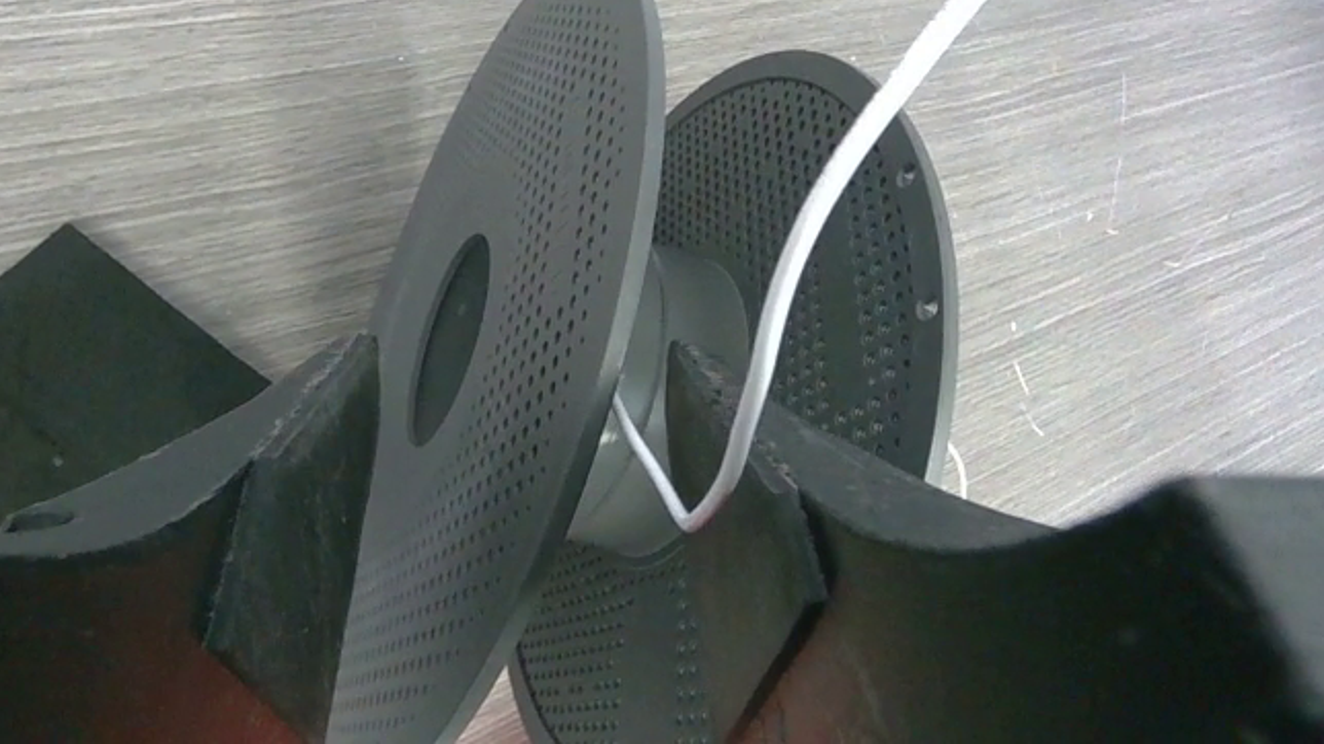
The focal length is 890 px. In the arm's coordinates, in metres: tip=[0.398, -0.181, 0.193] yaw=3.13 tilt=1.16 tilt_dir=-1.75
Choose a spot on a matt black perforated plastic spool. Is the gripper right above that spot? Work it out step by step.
Matt black perforated plastic spool: pixel (537, 190)
Spot straight below the gripper: (519, 362)
Gap right in the picture ~ 0.007 m
Gap up in the picture ~ 0.034 m
Picture right, in the arm's axes = (cos(yaw), sin(yaw)) = (cos(3.13), sin(3.13)) = (-1.000, 0.012)
Picture up, in the arm's axes = (-sin(yaw), cos(yaw)) = (-0.012, -1.000)
Move = gap right * picture right + gap up * picture up = 0.007 * (-1.000, 0.012) + 0.034 * (-0.012, -1.000) = (-0.007, -0.034) m
New position = tip + move = (0.398, -0.181) + (-0.007, -0.034) = (0.391, -0.215) m
Length of the move = sqrt((-0.007)**2 + (-0.034)**2) = 0.035 m
Lined up (within 0.02 m)? 0.035 >= 0.02, so no
